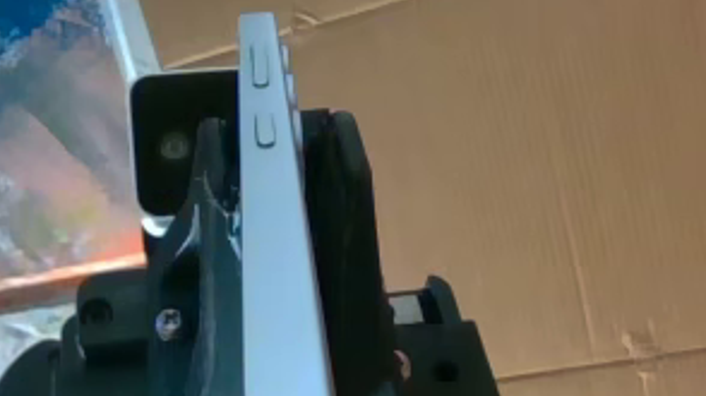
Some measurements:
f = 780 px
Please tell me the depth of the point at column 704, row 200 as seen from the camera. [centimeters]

It's roughly 71.3 centimeters from the lens.

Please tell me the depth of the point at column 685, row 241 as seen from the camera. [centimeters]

It's roughly 72.3 centimeters from the lens.

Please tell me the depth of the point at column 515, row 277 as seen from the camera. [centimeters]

It's roughly 76.1 centimeters from the lens.

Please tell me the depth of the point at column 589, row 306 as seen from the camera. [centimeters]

It's roughly 75.2 centimeters from the lens.

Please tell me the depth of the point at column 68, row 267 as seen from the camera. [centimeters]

It's roughly 86.7 centimeters from the lens.

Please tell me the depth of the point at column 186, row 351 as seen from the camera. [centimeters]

It's roughly 16.0 centimeters from the lens.

